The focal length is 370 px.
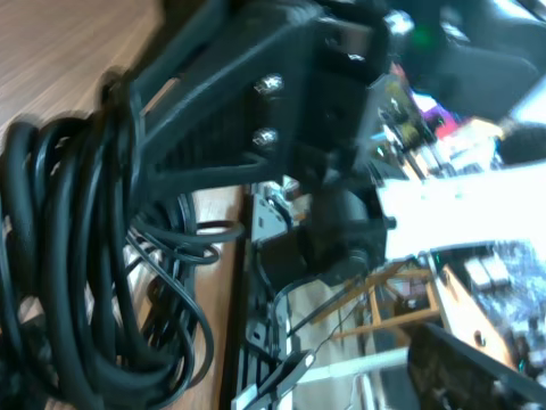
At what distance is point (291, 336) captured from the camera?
40.7 centimetres

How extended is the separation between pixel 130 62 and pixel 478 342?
5.197 ft

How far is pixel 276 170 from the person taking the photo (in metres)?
0.146

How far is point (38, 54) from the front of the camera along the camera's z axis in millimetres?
304

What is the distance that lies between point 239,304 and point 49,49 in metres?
0.306

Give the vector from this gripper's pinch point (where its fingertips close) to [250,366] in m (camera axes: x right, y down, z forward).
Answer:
(-0.012, 0.118, 0.251)

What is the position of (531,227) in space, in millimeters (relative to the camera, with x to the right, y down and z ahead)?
(226, 19, 342)

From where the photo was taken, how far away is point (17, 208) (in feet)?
0.224

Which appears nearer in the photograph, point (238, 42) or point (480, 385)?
point (480, 385)

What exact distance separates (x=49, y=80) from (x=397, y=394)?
2.595m

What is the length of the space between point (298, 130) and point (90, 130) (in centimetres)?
8.1

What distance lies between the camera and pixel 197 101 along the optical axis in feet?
0.346

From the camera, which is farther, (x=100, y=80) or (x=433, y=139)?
(x=433, y=139)

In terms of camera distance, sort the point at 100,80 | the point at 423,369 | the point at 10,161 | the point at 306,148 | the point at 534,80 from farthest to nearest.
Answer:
1. the point at 100,80
2. the point at 534,80
3. the point at 306,148
4. the point at 423,369
5. the point at 10,161

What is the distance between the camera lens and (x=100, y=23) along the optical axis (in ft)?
1.292

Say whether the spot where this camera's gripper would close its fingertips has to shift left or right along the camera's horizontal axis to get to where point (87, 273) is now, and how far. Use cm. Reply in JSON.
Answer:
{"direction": "left", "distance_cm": 3.0}

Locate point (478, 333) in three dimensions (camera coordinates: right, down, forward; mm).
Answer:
(807, 506, 1522)

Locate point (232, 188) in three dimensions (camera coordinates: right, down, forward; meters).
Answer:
(-0.054, -0.022, 0.482)

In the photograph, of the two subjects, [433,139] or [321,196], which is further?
[433,139]

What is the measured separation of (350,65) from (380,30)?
14 millimetres

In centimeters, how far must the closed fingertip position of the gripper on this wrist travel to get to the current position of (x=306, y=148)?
8.1

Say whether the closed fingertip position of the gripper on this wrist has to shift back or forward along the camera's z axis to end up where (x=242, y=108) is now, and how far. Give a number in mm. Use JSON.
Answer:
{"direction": "forward", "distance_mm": 24}

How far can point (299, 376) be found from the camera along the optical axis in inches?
14.69

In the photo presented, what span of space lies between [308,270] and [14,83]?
1.012 ft

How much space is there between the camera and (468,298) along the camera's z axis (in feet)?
5.349

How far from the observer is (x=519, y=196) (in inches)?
13.21

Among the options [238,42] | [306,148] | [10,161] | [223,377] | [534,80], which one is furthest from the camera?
[223,377]
